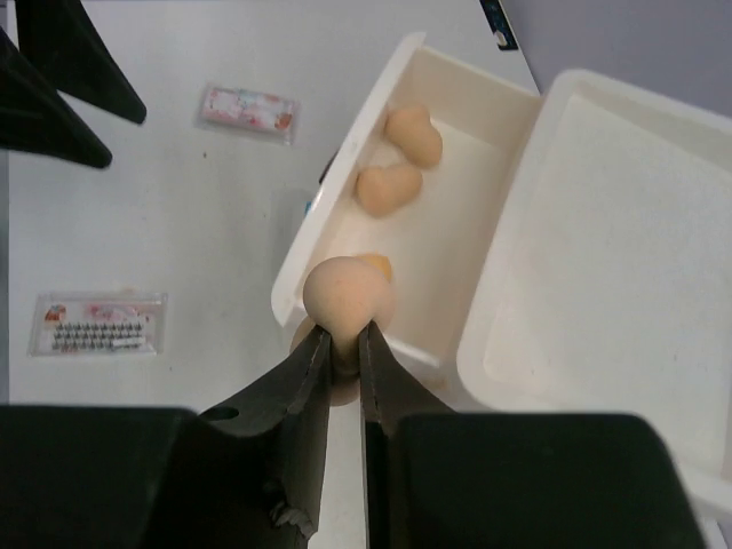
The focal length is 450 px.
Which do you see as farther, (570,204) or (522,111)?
(522,111)

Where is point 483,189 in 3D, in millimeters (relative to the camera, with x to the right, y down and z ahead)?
(102, -81, 391)

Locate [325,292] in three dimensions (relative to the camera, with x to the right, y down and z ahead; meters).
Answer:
(-0.013, 0.003, 0.139)

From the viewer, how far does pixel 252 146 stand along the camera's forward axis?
552 millimetres

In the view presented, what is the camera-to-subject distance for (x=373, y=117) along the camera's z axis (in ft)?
1.068

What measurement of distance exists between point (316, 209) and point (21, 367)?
1.162 feet

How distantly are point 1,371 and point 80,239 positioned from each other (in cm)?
14.7

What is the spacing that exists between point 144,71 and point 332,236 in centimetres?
41.1

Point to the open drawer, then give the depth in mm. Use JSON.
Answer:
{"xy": [458, 263], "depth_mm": 360}

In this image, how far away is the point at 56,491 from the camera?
0.100 ft

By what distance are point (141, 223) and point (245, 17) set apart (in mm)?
336

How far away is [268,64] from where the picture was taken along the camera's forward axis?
0.597m

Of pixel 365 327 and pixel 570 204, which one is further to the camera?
pixel 570 204

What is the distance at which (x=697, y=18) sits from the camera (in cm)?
44.1

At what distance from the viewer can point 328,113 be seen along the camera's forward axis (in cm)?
58.8

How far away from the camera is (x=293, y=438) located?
0.071 metres

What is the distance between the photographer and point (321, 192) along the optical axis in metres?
0.296

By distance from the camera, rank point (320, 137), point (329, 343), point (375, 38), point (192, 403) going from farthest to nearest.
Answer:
point (375, 38) → point (320, 137) → point (192, 403) → point (329, 343)
